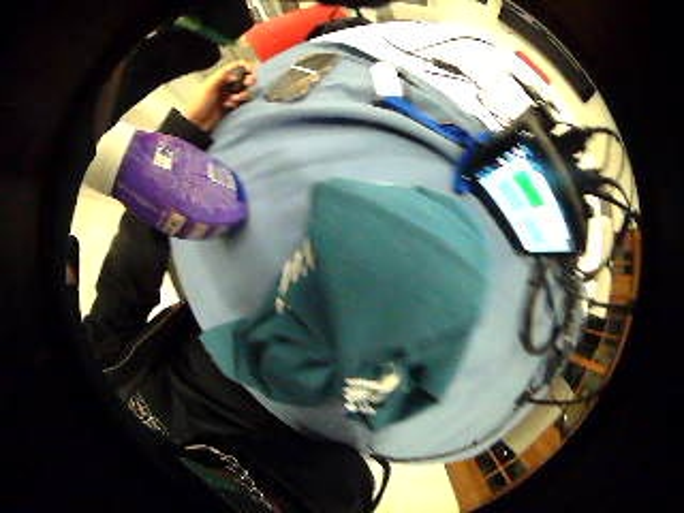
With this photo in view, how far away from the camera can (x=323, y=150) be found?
135mm

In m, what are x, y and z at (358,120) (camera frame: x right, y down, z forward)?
(0.010, -0.126, 0.140)

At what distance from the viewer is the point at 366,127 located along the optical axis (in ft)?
0.467

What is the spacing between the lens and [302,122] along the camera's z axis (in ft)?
0.463

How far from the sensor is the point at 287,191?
0.450 feet

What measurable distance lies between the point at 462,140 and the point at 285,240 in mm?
205

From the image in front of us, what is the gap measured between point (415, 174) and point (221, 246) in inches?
7.65

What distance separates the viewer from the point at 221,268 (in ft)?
0.423

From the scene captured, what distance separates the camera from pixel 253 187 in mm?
136

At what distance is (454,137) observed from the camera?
133 mm

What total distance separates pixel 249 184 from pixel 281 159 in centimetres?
3.9

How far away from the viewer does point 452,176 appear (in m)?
0.143

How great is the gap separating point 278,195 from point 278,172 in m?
0.022

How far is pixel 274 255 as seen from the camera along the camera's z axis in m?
0.132

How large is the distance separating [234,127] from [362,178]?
6.77 inches

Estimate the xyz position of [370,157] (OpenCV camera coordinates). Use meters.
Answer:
(0.021, -0.080, 0.137)

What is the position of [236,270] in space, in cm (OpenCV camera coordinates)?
(-10.0, 2.2, 12.9)

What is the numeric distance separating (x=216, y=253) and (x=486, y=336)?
0.298 m
